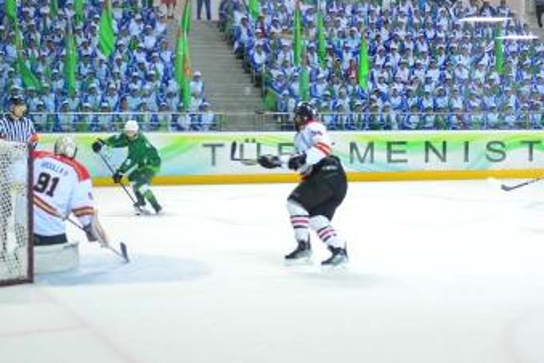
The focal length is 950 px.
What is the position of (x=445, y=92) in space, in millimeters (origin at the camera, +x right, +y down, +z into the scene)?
(3512, -1806, 19392)

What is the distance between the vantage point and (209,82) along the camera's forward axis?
19.9 meters

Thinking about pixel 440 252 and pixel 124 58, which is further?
pixel 124 58

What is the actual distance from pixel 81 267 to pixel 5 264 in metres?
0.72

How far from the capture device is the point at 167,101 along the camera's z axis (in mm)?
17496

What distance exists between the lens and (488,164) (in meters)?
19.1

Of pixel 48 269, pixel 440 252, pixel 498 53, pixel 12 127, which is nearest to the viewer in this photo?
pixel 48 269

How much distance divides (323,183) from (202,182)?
9505mm

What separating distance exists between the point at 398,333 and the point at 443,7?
61.9ft

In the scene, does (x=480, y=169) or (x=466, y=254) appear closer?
(x=466, y=254)

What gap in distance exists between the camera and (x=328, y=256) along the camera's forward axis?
8676 millimetres

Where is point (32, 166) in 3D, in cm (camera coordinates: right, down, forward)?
(-183, -12, 724)

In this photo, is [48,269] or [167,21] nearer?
[48,269]

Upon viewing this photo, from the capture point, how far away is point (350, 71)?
64.8 feet

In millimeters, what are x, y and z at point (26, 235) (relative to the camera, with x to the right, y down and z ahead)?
(-1888, 413, 7272)

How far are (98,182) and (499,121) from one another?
8297 mm

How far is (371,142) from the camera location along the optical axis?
18.2m

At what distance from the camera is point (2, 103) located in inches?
622

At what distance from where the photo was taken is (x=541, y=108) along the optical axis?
2003 cm

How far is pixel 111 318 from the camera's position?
585 cm

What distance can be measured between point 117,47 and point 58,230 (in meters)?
11.4

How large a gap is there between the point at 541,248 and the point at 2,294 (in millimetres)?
5141

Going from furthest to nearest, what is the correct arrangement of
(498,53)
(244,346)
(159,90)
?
(498,53)
(159,90)
(244,346)
